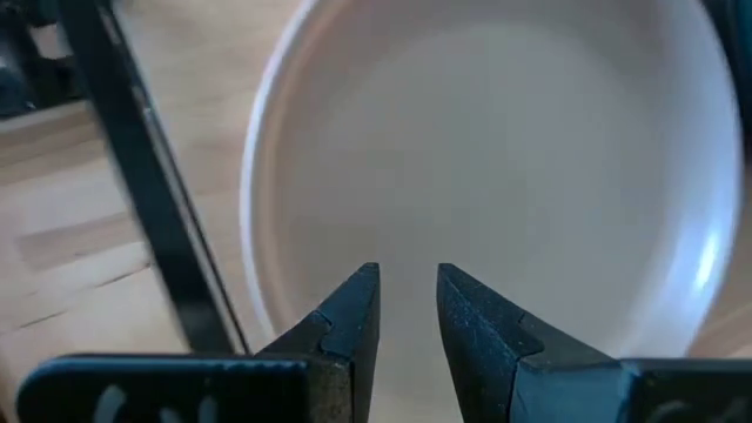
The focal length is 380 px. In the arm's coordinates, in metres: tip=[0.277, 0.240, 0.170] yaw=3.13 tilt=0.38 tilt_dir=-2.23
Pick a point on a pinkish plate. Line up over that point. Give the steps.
Pinkish plate: pixel (505, 140)
Where the gripper would land: (384, 261)
Error right in the image: about 0.050 m
Error up in the image: about 0.047 m
Image right, in the arm's axes = (cos(yaw), sin(yaw)) = (cos(3.13), sin(3.13)) = (-1.000, 0.012)
Image up, in the arm's axes = (-sin(yaw), cos(yaw)) = (-0.012, -1.000)
Move = error right * image right + error up * image up = 0.050 * (-1.000, 0.012) + 0.047 * (-0.012, -1.000) = (-0.051, -0.046) m
Target = tip + move = (0.277, 0.240) + (-0.051, -0.046) = (0.226, 0.194) m
Length of the move = sqrt((-0.051)^2 + (-0.046)^2) = 0.069 m
Lined up before the move (within 0.02 m)? 0.069 >= 0.02, so no
